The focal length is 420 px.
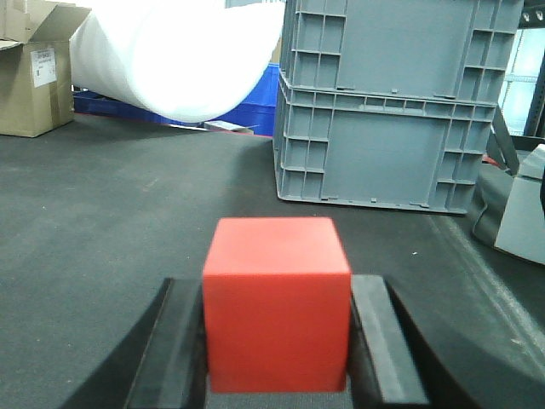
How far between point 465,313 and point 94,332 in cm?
46.0

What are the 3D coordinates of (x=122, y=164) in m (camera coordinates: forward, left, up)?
(1.025, 0.363, 0.065)

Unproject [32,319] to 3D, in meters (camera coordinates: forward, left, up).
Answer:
(0.474, 0.267, -0.144)

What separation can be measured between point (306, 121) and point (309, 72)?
0.311 feet

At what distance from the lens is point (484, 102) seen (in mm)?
816

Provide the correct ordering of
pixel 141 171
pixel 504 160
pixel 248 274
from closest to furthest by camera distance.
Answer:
pixel 248 274 < pixel 141 171 < pixel 504 160

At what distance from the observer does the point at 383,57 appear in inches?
31.48

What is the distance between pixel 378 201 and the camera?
2.923 ft

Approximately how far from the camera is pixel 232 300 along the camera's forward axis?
3.59 inches

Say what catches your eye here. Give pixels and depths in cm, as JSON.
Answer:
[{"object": "large white roll", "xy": [179, 55], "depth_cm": 124.2}, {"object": "grey ribbed plastic crate", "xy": [392, 111], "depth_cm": 82.9}, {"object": "dark textured rubber mat", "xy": [102, 239], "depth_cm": 66.6}, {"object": "blue plastic bin", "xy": [266, 95], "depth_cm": 169.5}, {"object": "magnetic block", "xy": [276, 302], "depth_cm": 9.1}, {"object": "open brown cardboard box", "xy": [30, 81], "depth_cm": 113.2}]

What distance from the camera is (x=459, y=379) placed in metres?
0.073

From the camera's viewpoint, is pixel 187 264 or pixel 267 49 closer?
pixel 187 264

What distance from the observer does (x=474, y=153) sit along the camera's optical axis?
852mm

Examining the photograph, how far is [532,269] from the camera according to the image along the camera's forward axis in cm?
69.6

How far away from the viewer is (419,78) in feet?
2.658

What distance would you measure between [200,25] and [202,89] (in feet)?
0.622

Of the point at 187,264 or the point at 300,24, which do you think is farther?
the point at 300,24

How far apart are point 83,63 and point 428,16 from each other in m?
1.033
